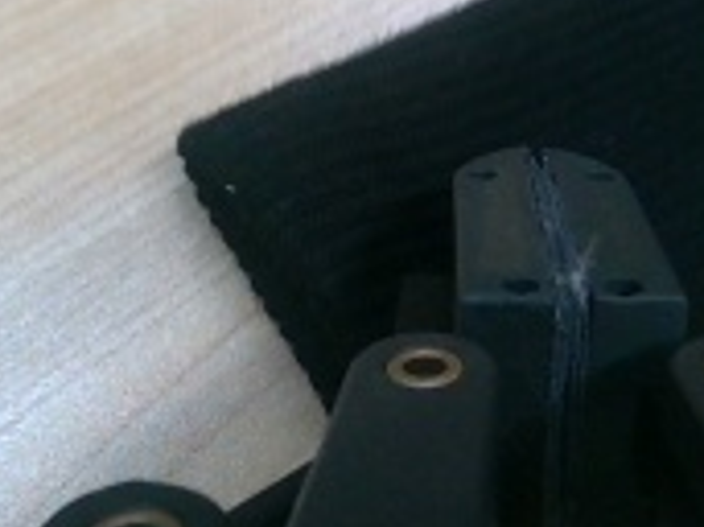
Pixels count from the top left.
### For the point at (240,80) and the point at (80,479), which is farther from the camera?
the point at (240,80)

### Looking at this photo, would you say the point at (26,228) is nearer to the camera than the point at (290,228)? Yes or no?
no

### How far away does the point at (150,113) sit from the point where this was shot in mm?
121 mm

### In this image, is the point at (113,207) over 230 mm away from the camera? Yes or no?
no

### depth of the point at (450,376)
Answer in mm.
72 mm

